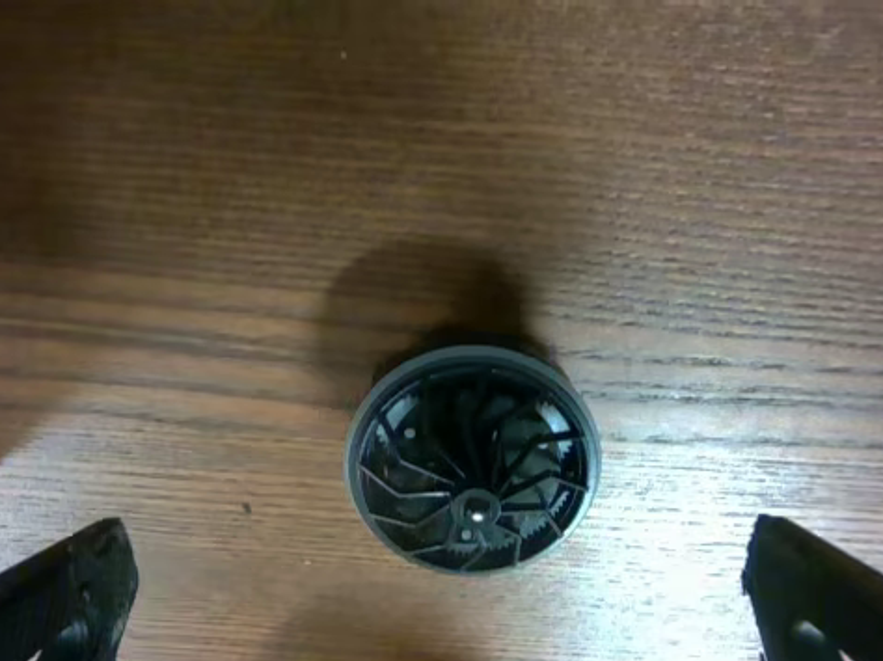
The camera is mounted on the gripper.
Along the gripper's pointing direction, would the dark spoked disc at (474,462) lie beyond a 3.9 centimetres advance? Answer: no
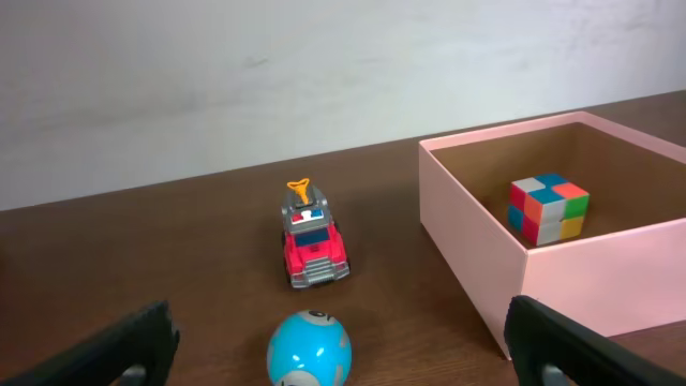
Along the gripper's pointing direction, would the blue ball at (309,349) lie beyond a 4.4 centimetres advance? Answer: yes
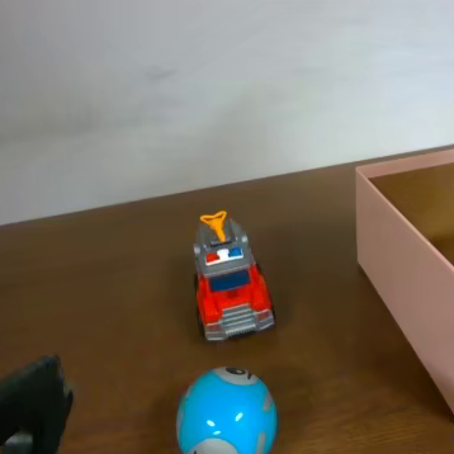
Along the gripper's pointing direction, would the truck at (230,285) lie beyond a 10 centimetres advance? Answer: yes
